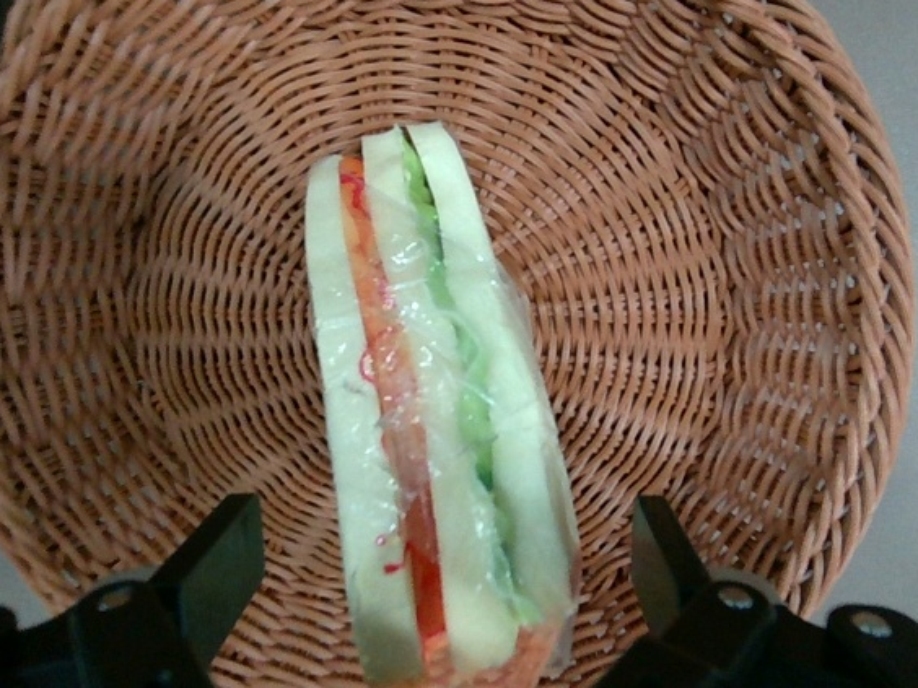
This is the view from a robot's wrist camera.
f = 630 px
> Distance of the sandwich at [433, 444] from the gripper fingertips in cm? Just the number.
3.8
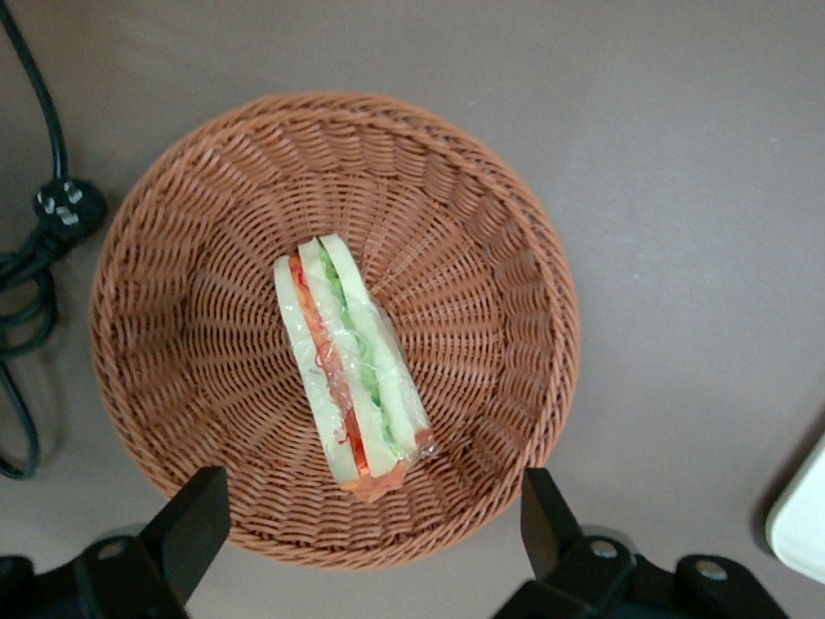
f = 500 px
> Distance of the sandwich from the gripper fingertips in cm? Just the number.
9.7
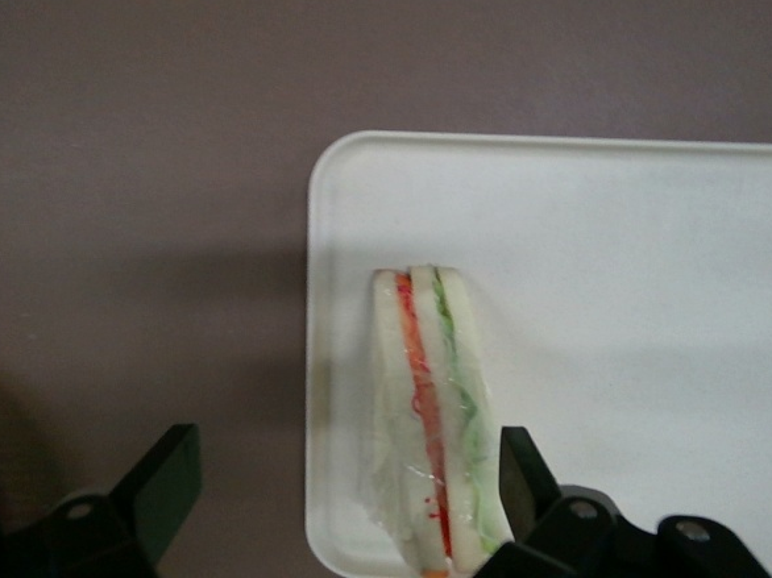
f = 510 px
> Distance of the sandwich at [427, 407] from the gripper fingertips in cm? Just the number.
7.9
